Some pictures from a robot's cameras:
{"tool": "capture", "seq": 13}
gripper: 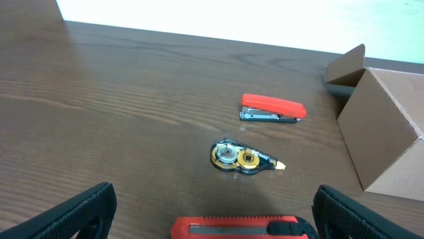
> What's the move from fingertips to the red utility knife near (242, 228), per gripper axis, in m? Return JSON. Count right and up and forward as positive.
{"right_m": 0.029, "up_m": -0.119, "forward_m": 0.075}
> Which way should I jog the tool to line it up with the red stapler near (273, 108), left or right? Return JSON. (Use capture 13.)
{"value": "right"}
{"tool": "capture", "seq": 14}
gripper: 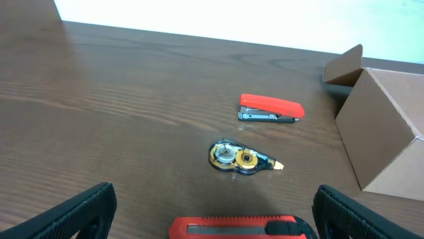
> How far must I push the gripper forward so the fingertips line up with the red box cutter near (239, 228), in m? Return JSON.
{"value_m": 0.075}
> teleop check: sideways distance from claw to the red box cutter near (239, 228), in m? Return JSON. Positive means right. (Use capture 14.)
{"right_m": 0.027}
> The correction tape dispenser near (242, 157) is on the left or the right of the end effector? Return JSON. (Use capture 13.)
{"value": "right"}
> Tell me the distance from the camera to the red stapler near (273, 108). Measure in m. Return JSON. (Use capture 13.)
{"value_m": 0.333}
